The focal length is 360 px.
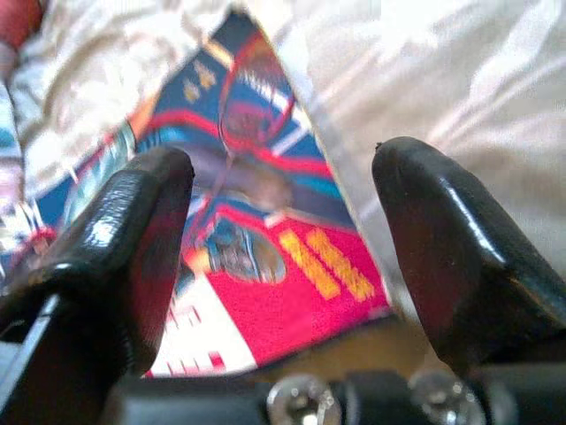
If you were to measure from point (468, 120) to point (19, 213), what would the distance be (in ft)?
0.856

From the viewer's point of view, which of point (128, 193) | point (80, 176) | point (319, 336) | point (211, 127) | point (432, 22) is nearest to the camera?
point (128, 193)

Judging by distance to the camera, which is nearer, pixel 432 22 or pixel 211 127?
pixel 432 22

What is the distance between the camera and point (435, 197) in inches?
2.70

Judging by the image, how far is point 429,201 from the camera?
7.1 centimetres

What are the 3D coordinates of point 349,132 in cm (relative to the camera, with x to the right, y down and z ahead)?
(2.7, -2.9, 13.3)

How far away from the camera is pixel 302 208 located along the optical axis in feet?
0.416

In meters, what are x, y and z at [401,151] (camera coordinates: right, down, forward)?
(0.031, -0.015, 0.090)

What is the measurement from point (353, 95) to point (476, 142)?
0.048 m

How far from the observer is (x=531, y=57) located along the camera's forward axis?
10.5 centimetres

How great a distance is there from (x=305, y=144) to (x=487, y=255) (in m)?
0.092

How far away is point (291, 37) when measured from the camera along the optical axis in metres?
0.164

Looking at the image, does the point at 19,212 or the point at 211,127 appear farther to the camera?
the point at 19,212

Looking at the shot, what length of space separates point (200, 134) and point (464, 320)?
0.451 ft

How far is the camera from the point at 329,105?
0.139m

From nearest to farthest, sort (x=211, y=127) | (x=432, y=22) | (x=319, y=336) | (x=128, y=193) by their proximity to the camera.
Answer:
(x=128, y=193) → (x=319, y=336) → (x=432, y=22) → (x=211, y=127)

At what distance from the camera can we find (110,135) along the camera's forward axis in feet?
0.697

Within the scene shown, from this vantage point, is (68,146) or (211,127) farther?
(68,146)

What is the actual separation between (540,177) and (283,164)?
0.083m

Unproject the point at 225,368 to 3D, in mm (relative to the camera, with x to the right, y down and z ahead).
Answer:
(-18, 53, 118)

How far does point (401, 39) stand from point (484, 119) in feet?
0.159

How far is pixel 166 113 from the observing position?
190mm

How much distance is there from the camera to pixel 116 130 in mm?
211
